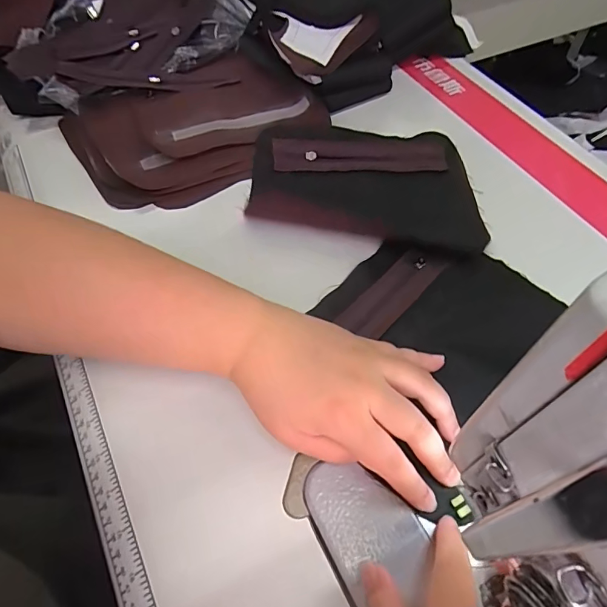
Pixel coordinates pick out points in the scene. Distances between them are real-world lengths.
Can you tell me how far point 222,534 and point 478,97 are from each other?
0.526m

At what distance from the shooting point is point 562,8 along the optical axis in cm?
79.8

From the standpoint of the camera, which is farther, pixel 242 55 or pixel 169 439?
pixel 242 55

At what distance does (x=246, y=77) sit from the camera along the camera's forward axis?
505 mm

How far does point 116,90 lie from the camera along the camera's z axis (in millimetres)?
470

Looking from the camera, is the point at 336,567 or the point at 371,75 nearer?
the point at 336,567

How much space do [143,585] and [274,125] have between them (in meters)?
0.397

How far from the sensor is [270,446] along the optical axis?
289 mm

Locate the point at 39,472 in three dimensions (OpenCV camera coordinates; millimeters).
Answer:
(-232, 149, 401)

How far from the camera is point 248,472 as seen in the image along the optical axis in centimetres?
28.2

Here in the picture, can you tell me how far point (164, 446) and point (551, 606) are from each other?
0.231 m

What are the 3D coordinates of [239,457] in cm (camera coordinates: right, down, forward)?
(-4.1, 9.9, 28.8)

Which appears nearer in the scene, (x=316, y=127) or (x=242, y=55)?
(x=316, y=127)

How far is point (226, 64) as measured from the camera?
1.676ft

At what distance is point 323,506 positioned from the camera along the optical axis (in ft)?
0.892

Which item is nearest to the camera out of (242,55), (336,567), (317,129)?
(336,567)

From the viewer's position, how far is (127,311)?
26.2cm

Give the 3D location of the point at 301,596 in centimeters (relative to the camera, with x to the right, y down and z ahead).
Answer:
(0.0, 16.3, 24.9)

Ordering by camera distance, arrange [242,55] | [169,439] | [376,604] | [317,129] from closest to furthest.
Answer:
[376,604] → [169,439] → [317,129] → [242,55]

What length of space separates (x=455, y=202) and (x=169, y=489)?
331 mm

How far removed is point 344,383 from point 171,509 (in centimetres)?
13.3

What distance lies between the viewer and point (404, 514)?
265 millimetres

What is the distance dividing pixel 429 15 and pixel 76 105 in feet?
1.297
